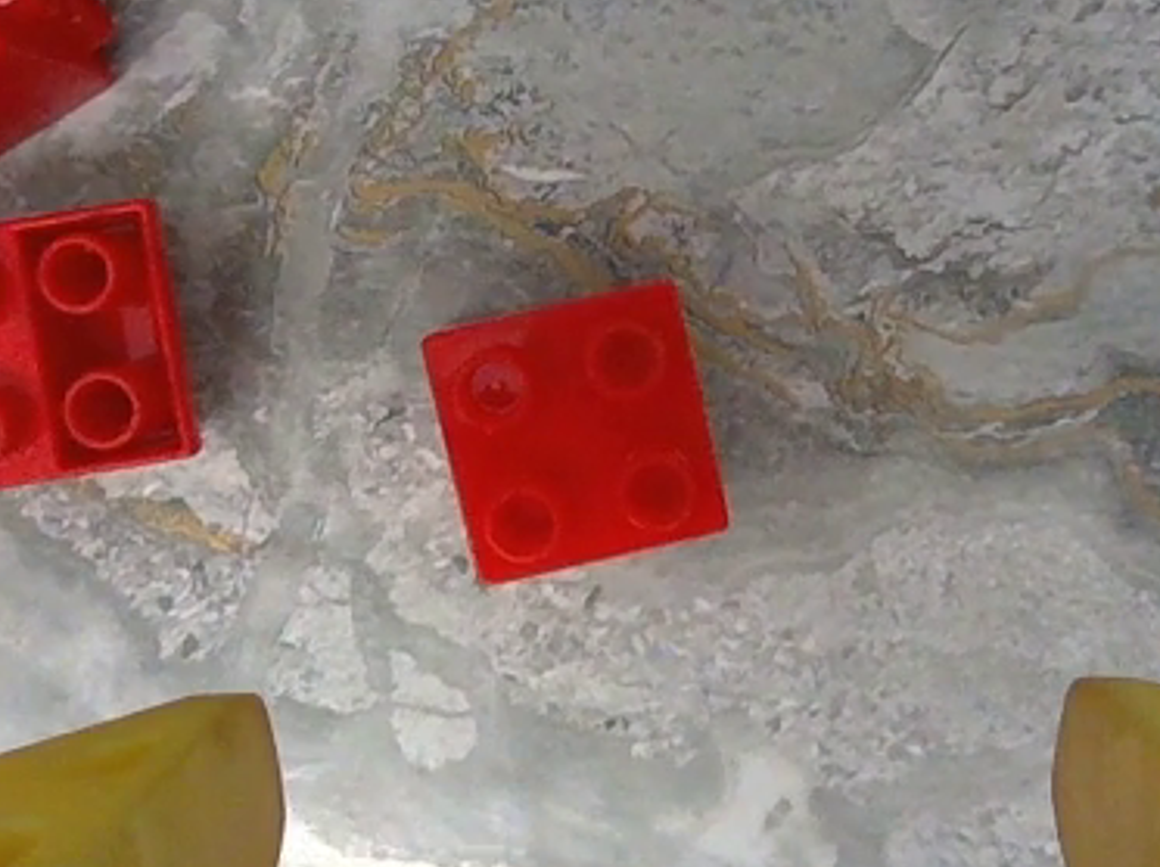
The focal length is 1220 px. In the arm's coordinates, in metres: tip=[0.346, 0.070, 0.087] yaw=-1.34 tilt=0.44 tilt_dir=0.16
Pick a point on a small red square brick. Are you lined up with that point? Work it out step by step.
Small red square brick: pixel (573, 427)
Where the gripper would land: (648, 544)
Offset right in the picture: about -0.009 m
Offset up in the picture: about 0.020 m
Picture right, in the arm's axes = (cos(yaw), sin(yaw)) = (cos(-1.34), sin(-1.34)) = (0.229, -0.973)
Picture up, in the arm's axes = (-sin(yaw), cos(yaw)) = (0.973, 0.229)
Move = offset right * picture right + offset up * picture up = -0.009 * (0.229, -0.973) + 0.020 * (0.973, 0.229) = (0.017, 0.013) m
Goal = tip + move = (0.346, 0.070) + (0.017, 0.013) = (0.363, 0.083) m
Length of the move = sqrt(0.017^2 + 0.013^2) = 0.021 m
Lined up (within 0.02 m)? 0.021 >= 0.02, so no
